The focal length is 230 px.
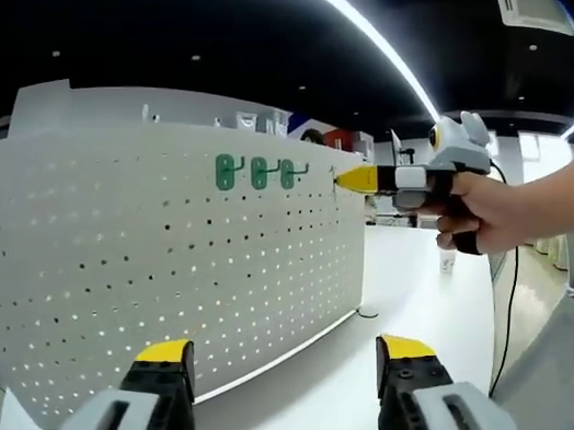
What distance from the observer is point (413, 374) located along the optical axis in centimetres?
6.5

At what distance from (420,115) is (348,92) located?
1.963 m

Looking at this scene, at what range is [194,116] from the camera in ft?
8.747

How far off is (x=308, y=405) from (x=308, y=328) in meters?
0.164

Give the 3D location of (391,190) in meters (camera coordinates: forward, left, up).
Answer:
(0.223, -0.108, 0.026)

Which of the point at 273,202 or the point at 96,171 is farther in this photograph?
the point at 273,202

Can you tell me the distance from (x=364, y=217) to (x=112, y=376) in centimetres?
55.7

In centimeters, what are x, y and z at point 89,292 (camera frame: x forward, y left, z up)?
(16.1, 20.1, -7.4)

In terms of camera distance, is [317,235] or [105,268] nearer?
[105,268]

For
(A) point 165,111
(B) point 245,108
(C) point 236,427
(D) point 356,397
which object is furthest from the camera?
(B) point 245,108

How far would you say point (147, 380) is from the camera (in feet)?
0.181

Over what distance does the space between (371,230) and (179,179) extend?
1.709m

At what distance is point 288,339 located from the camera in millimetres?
362

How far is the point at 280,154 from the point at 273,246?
0.444 feet

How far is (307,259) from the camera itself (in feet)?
1.257

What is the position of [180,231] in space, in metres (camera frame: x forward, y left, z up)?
(0.237, 0.118, -0.017)

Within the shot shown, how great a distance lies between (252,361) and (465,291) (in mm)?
639

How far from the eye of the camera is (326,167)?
414mm

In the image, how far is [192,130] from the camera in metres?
0.240

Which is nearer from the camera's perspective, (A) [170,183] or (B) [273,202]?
(A) [170,183]

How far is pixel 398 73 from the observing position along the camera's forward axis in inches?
108.16

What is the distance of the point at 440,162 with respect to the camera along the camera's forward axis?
20.8 centimetres

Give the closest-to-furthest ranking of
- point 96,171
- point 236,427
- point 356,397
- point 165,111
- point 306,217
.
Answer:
point 96,171
point 236,427
point 356,397
point 306,217
point 165,111
